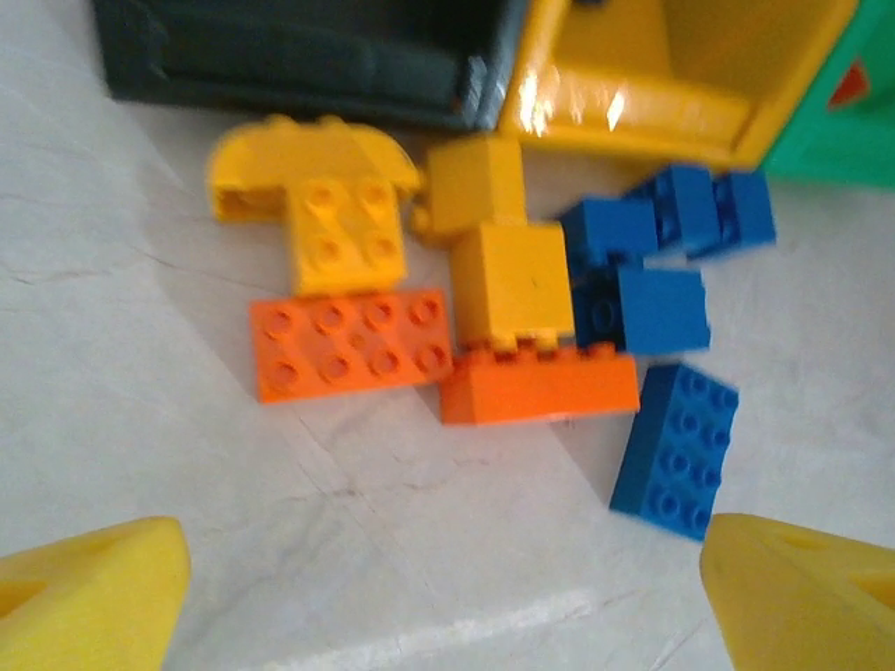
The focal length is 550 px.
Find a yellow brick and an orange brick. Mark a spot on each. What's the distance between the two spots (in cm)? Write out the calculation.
Yellow brick: at (508, 269), depth: about 18.3 cm
Orange brick: at (371, 341), depth: about 17.7 cm
Gap across the image: about 5.1 cm
Depth gap = 18.3 - 17.7 = 0.6 cm
Total distance = sqrt(gap across the image^2 + depth gap^2) = sqrt(5.1^2 + 0.6^2) = 5.1 cm
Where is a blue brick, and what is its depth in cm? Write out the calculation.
Position in the image: (669, 474)
Edge pixels: (656, 525), (699, 371)
Size in the image = sqrt((699 - 656)^2 + (525 - 371)^2) = 160 px
Actual size: about 6.1 cm
Distance from the camera = focal length * actual size / size in the image = 550 * 6.1 / 160 = 21.0 cm
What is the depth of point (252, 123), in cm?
19.4
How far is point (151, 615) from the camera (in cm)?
8.2
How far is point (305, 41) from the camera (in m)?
0.161
